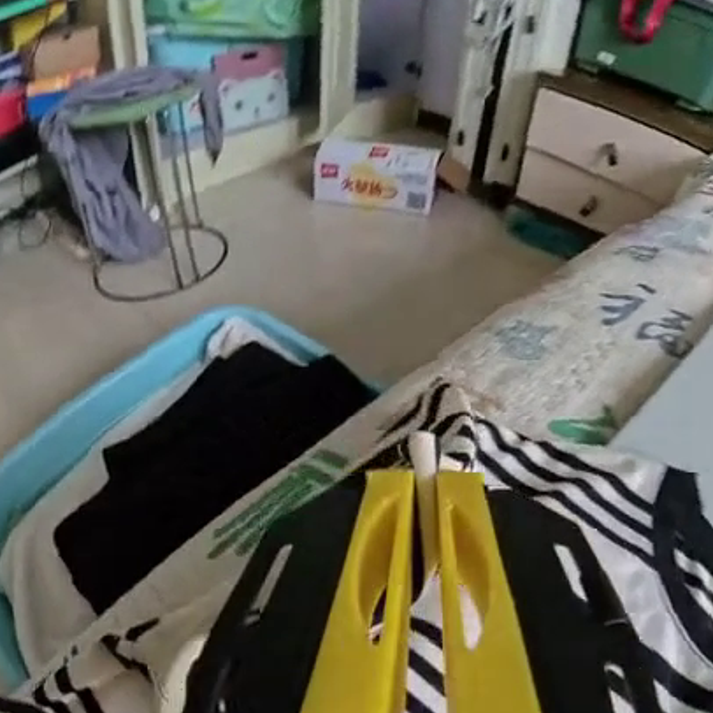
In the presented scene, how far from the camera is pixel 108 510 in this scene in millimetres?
462

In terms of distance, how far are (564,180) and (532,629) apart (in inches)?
57.53

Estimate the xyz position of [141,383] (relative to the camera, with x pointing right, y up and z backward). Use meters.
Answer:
(-0.295, -0.026, -0.654)

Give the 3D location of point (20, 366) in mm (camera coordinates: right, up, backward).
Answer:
(-827, 20, -1088)

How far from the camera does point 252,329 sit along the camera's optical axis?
27.44 inches

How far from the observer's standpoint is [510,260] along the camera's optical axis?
137.5 cm

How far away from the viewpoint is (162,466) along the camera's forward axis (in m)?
0.504

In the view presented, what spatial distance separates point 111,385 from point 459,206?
4.220 ft

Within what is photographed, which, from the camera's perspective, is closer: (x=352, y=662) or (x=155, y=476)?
(x=352, y=662)

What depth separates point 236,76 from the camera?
5.402 ft

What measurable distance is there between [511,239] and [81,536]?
1366 mm

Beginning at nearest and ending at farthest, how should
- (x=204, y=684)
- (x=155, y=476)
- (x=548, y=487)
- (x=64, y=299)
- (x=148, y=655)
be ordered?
(x=204, y=684) → (x=148, y=655) → (x=548, y=487) → (x=155, y=476) → (x=64, y=299)

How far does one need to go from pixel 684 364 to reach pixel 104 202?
1366 mm

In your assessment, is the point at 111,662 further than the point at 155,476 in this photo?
No

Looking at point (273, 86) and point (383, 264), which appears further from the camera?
point (273, 86)

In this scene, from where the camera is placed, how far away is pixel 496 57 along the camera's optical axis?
133.4 cm

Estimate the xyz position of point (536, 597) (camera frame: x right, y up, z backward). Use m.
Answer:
(0.030, -0.040, -0.072)

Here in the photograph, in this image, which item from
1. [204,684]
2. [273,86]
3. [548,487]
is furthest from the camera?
[273,86]

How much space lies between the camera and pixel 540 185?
54.00 inches

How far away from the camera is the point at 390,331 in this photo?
114.5 cm

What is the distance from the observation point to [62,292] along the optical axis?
50.75 inches

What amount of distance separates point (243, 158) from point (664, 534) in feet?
5.958

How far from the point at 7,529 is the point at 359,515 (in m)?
0.649
